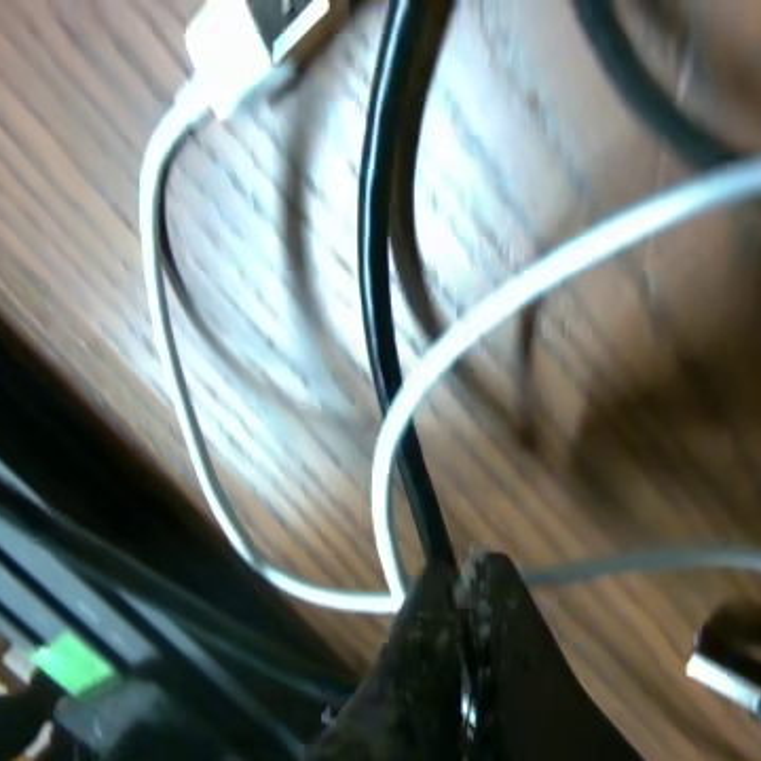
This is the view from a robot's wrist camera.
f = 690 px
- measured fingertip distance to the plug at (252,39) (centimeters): 9.0
